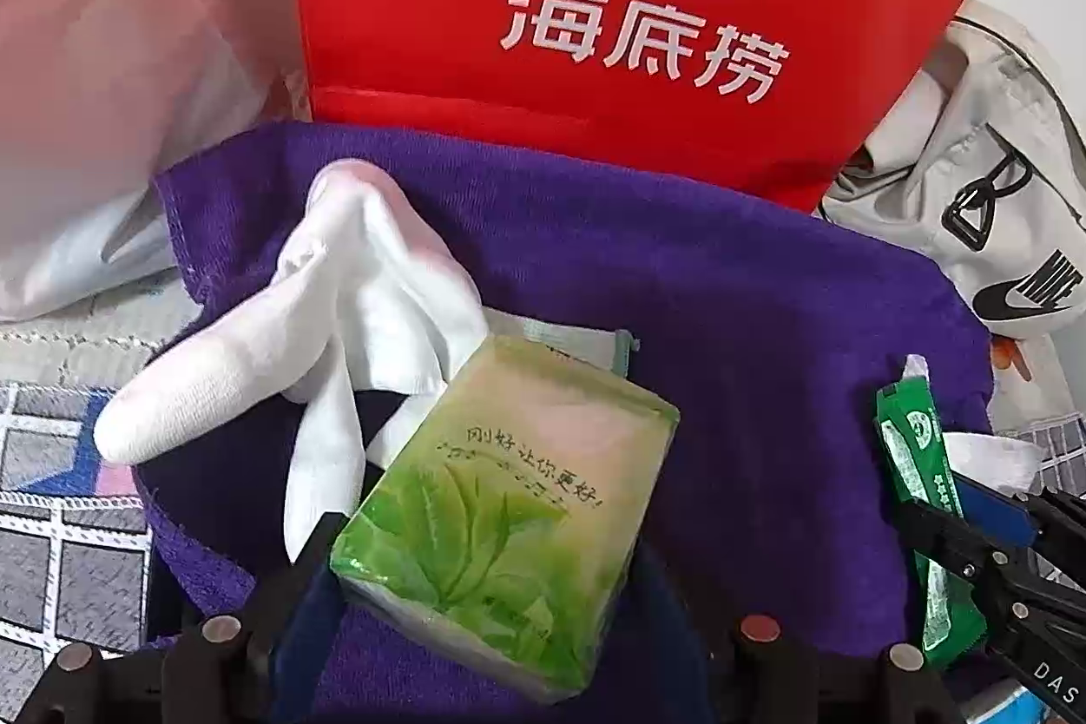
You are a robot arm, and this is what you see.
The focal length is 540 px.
Which horizontal direction in the image must a gripper holding the white glove @ (x=343, y=324) go to deliver it to the green tissue pack @ (x=508, y=506), left or right? right
If someone meant to list the green tissue pack @ (x=508, y=506) and the white glove @ (x=343, y=324) from right to left but mistakenly went left to right, which would they name first, the white glove @ (x=343, y=324) or the green tissue pack @ (x=508, y=506)? the white glove
If fog creeps into the image from the bottom edge, which of the white glove @ (x=343, y=324) or the green tissue pack @ (x=508, y=506) is swallowed first? the green tissue pack
